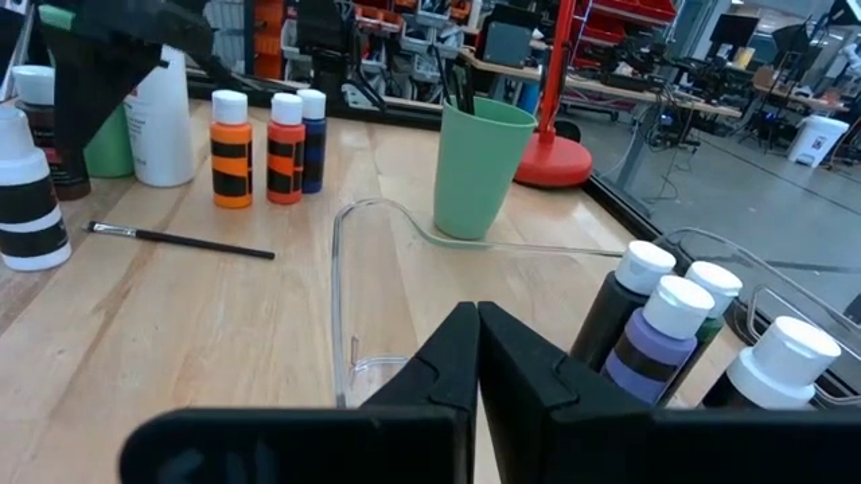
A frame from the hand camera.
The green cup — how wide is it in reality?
Approximately 7.0 centimeters.

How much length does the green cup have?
I'd put the green cup at 13.6 centimeters.

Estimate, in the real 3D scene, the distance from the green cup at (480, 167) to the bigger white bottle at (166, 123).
~27.0 centimeters

